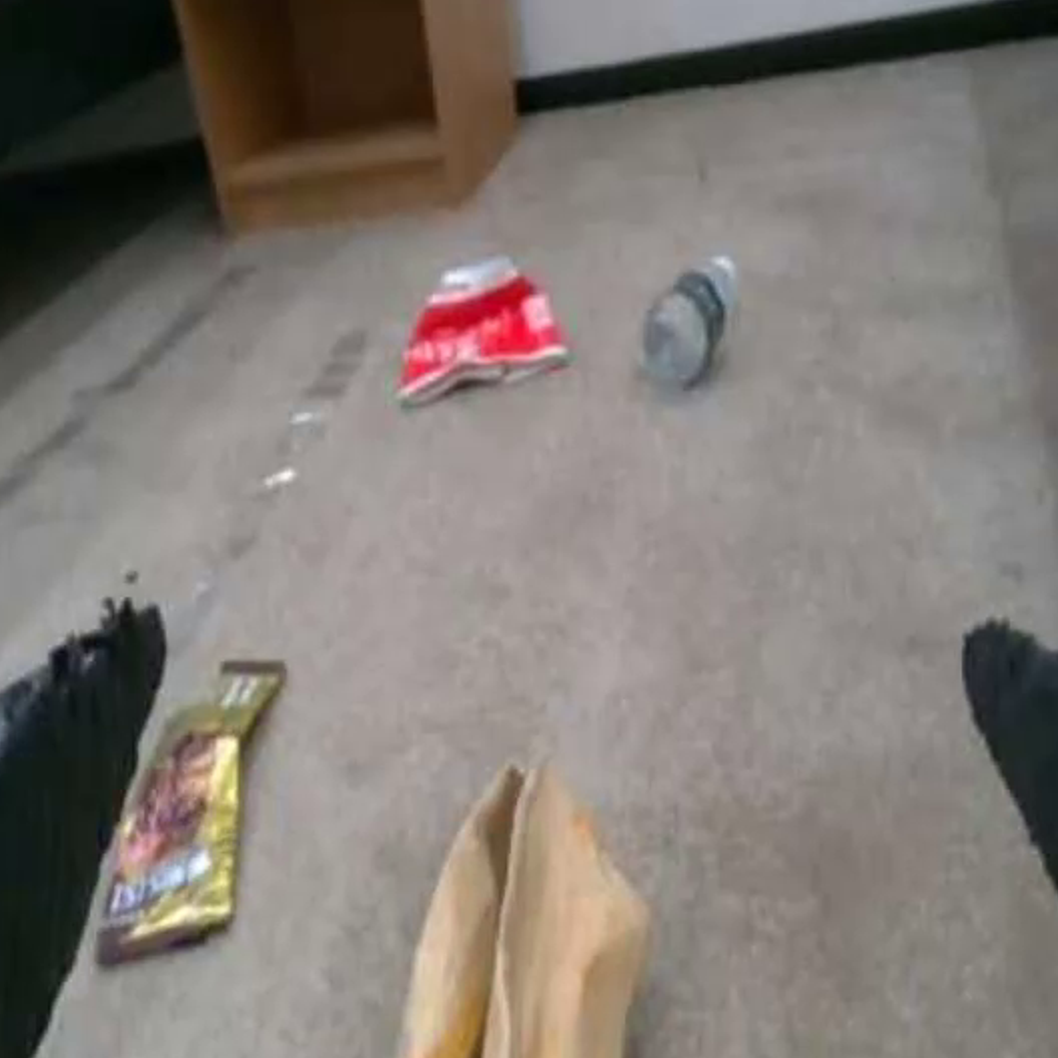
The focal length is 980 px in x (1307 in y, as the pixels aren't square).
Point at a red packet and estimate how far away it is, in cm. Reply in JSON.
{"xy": [483, 331], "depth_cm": 96.2}
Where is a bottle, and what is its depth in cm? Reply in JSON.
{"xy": [684, 327], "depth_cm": 84.6}
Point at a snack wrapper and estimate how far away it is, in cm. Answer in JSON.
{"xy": [177, 842], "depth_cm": 57.6}
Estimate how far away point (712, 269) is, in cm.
90.7
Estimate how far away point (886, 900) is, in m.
0.463
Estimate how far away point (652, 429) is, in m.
0.830
